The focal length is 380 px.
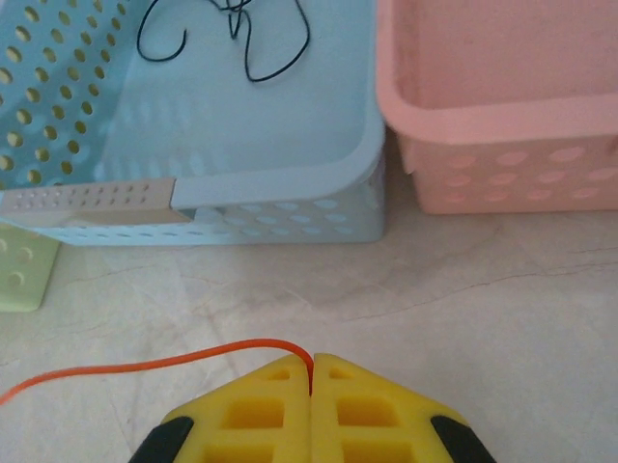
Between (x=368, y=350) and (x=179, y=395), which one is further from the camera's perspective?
(x=179, y=395)

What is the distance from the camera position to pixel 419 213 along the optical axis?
17.8cm

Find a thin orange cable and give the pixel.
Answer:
[194, 355]

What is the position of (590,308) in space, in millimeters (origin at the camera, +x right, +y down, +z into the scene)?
(109, 29, 144)

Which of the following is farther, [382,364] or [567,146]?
[382,364]

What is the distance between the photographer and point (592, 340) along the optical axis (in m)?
0.140

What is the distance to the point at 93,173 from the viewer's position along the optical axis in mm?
251

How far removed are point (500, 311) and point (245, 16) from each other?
24.4 cm

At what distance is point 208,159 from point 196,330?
10.0 cm

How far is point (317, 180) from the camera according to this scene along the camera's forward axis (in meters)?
0.104

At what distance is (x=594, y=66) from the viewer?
17.3cm

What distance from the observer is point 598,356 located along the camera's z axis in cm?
13.8

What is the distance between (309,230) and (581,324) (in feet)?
0.367

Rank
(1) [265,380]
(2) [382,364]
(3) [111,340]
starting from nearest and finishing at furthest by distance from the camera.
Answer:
(1) [265,380]
(2) [382,364]
(3) [111,340]

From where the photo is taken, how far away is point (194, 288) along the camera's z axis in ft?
0.664

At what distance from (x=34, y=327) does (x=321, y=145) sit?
0.670ft

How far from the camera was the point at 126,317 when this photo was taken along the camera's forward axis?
0.210 metres

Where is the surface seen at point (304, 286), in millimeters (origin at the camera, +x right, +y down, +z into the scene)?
(0, 26, 183)
